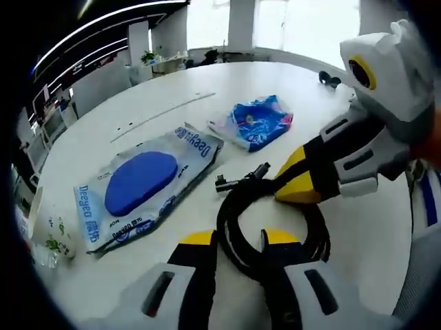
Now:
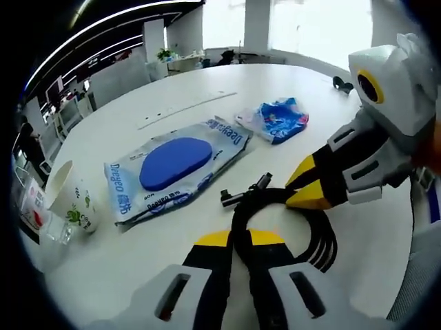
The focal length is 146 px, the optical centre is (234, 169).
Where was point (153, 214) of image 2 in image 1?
[119, 243]
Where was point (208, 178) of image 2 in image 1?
[170, 202]
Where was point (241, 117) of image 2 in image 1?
[213, 122]
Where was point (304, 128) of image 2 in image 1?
[287, 129]
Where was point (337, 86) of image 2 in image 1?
[323, 81]
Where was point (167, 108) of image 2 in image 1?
[140, 116]
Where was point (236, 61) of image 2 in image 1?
[220, 60]
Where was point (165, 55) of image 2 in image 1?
[148, 58]
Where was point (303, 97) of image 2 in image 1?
[287, 94]
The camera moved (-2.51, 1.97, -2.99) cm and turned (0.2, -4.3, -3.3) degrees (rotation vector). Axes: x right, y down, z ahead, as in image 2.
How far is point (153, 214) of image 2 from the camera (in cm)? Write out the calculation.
Match in image 1: (119, 243)
Lens distortion: too large to triangulate
Depth: about 14.4 cm
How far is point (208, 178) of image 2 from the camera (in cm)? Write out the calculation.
Match in image 1: (170, 202)
Lens distortion: too large to triangulate
Depth: about 16.9 cm
